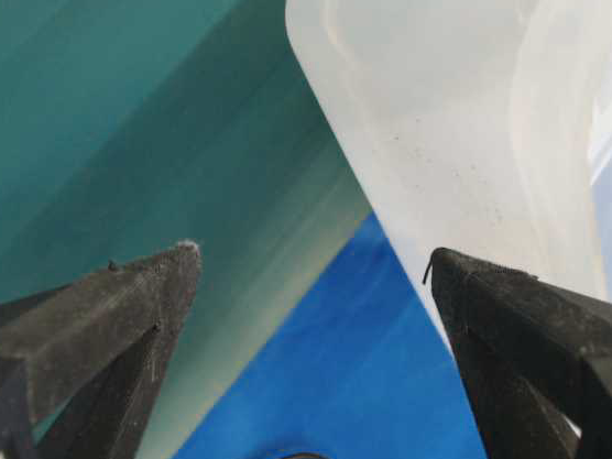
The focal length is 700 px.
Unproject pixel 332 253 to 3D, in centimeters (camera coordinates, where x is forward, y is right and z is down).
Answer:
(33.9, 1.3, 1.2)

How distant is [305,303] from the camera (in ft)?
1.092

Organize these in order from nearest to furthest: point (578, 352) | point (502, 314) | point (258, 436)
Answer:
1. point (578, 352)
2. point (502, 314)
3. point (258, 436)

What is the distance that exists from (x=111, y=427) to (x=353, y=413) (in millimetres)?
196

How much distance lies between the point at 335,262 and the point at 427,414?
0.084 meters

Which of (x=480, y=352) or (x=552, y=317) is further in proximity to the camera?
(x=480, y=352)

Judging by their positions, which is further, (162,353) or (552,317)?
(162,353)

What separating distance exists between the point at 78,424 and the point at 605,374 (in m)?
0.090

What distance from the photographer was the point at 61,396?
0.097m

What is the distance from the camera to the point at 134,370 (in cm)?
13.6

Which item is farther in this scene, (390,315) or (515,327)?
(390,315)

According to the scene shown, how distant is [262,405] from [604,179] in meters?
0.191

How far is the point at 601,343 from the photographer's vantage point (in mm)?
97

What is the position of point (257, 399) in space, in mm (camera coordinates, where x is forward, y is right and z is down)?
(316, -22, 77)

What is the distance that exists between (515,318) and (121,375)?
7.4 centimetres

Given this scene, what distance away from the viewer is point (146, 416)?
0.448ft

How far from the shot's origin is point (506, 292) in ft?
0.403

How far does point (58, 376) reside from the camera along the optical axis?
96 millimetres

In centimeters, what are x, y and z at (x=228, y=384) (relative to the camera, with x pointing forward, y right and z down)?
(32.3, -3.6, 7.2)

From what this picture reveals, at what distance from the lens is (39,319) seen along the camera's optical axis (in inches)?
4.17

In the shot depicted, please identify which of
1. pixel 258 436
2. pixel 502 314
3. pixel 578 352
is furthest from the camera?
pixel 258 436

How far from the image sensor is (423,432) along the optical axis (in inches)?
11.82
